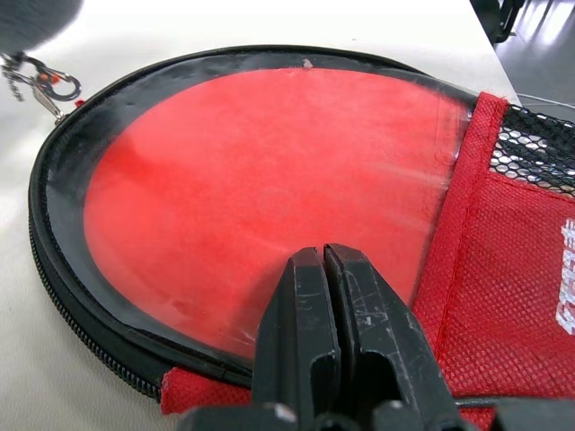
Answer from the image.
Question: Next: depth of the point at x=323, y=87 minus depth of the point at x=157, y=395.
Answer: 3.7 in

Question: Next: depth of the point at x=186, y=145 minus depth of the point at x=265, y=345.
Answer: 3.2 in

Question: Next: depth of the point at x=247, y=51 minus depth of the point at x=285, y=257.
Answer: 3.3 in

Question: Range to the point at x=543, y=277?
Answer: 4.1 in

Question: Quick check: how far is the point at x=186, y=145 from the point at x=323, y=87?
Answer: 3.0 in

